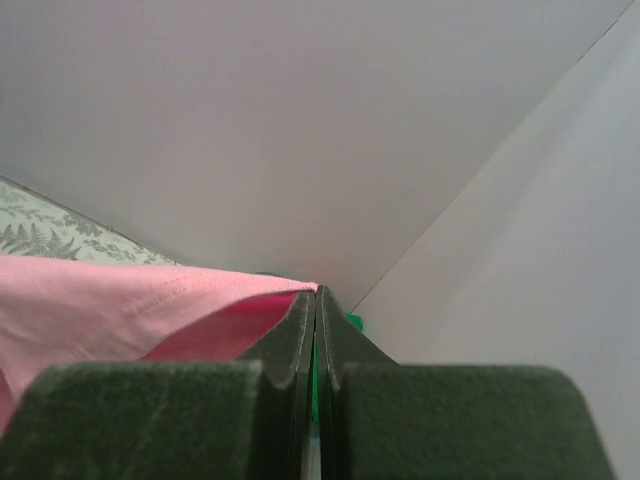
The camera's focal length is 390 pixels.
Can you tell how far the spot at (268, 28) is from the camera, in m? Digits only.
0.623
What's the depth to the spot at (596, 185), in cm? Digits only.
43.7
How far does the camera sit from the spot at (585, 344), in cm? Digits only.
36.2
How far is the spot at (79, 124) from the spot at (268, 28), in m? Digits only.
0.414
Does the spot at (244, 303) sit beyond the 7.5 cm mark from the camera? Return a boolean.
true
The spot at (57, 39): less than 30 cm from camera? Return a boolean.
false
